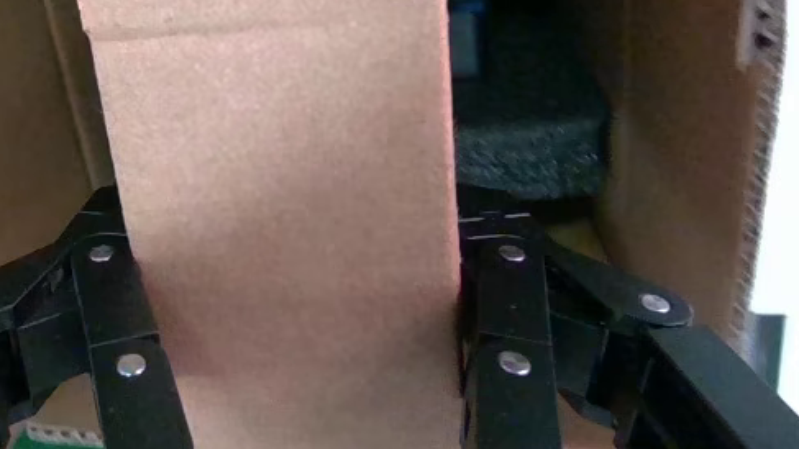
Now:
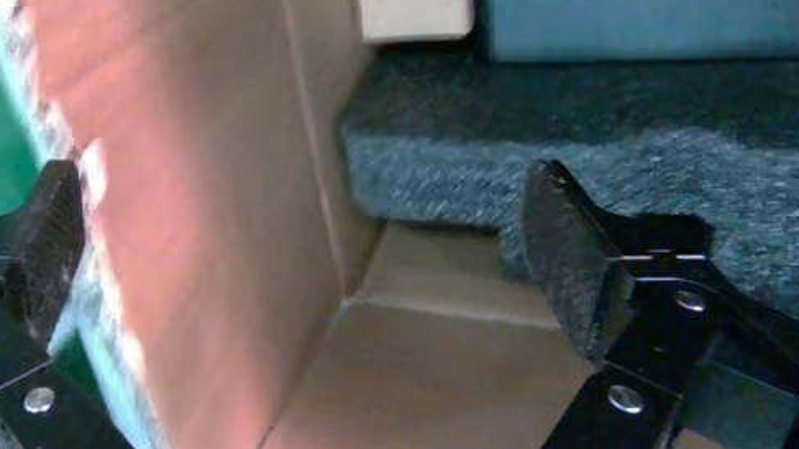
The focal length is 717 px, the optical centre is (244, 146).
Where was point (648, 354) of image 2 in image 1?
on the gripper
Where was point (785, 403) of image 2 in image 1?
on the gripper
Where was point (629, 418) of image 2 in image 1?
on the gripper
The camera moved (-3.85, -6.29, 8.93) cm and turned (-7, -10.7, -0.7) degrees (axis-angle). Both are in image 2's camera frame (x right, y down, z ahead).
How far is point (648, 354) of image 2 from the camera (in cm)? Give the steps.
Same point in image 1: it moves with the camera, so can't triangulate
Estimated depth ≈ 9.4 cm
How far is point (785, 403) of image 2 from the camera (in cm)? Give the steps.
Same point in image 1: it moves with the camera, so can't triangulate
Estimated depth ≈ 9.4 cm
